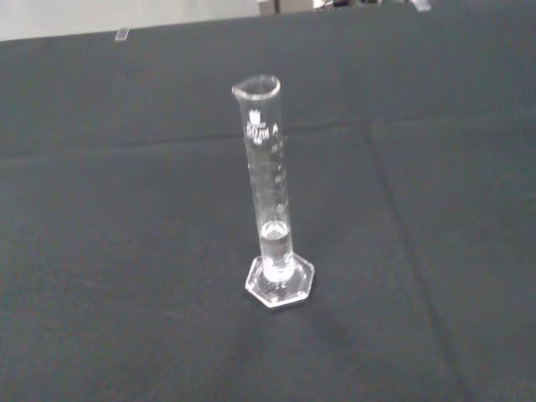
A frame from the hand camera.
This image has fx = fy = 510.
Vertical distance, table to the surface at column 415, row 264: 0cm
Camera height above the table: 36cm
